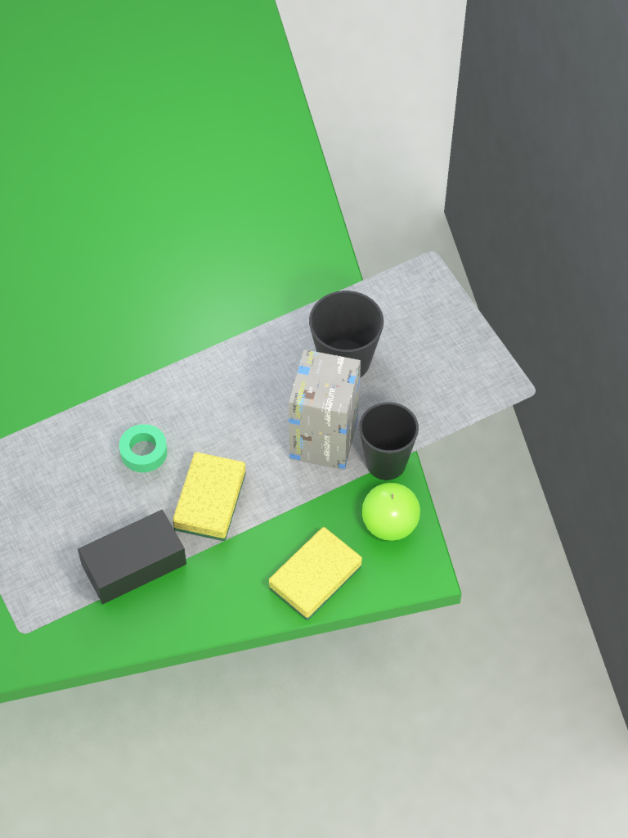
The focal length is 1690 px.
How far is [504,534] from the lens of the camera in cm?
281.1

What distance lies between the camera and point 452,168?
9.963 feet

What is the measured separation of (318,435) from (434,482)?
36.21 inches

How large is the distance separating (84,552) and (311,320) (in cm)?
39.3

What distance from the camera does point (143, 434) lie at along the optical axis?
2.033 meters

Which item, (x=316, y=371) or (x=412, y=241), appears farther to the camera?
(x=412, y=241)

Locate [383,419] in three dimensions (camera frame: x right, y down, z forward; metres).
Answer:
(0.083, 0.000, 1.998)

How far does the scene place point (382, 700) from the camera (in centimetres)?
265.6

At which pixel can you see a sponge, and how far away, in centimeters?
(209, 496), 197.6 centimeters

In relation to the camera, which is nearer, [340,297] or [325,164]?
[340,297]

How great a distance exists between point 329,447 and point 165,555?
0.233 metres

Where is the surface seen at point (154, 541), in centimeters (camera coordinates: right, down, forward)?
(-18.2, 13.9, 192.5)

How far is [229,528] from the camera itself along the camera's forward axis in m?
1.982

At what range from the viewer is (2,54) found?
238.0 cm

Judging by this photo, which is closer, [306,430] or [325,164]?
[306,430]

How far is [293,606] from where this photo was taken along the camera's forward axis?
1.923 meters

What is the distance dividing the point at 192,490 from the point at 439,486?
94.9 cm

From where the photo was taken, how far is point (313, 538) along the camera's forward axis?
6.392 feet
